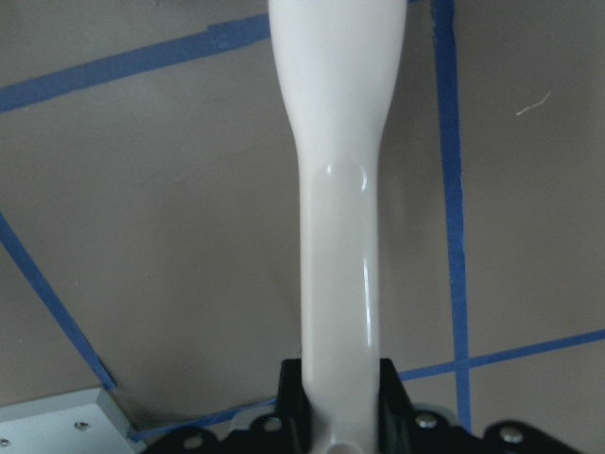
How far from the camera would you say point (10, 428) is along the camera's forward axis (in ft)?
0.98

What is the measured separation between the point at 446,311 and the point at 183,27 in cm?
22.4

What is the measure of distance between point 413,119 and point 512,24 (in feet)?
0.19

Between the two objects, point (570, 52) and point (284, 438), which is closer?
point (284, 438)

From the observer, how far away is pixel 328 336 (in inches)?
4.96

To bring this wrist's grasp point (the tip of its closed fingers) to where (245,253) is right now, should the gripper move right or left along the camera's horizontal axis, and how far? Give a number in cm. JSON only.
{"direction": "left", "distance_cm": 4.6}

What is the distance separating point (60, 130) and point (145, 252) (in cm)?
7.5

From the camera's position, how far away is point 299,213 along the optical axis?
0.24m

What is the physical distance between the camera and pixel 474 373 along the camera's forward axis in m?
0.32

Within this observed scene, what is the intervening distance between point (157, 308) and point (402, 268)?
5.91 inches

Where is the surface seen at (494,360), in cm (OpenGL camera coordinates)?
(13.7, -9.5, -31.4)

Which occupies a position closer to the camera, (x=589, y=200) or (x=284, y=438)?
(x=284, y=438)

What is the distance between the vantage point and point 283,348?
0.29 metres

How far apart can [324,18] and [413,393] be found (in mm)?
286

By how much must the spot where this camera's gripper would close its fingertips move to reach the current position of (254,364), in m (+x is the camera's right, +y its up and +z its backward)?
(-0.046, -0.035, -0.138)

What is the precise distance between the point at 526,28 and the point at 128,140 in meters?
0.19

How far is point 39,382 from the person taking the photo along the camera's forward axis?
0.29 metres

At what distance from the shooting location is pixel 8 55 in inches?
7.35

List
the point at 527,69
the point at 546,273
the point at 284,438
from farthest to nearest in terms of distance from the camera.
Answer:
the point at 546,273
the point at 527,69
the point at 284,438

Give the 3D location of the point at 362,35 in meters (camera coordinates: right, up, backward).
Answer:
(0.016, 0.052, -0.117)

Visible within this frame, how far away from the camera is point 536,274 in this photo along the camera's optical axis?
27.6 centimetres

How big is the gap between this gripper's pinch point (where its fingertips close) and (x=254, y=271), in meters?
0.11

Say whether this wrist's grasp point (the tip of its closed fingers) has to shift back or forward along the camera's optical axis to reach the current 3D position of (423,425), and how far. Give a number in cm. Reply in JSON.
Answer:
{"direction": "back", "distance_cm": 4.9}

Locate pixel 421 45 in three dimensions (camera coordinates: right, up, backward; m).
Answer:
(0.053, 0.083, -0.199)

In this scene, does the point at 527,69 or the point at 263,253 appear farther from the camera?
the point at 263,253

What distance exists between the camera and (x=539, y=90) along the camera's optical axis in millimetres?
214

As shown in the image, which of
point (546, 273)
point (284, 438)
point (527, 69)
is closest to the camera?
point (284, 438)
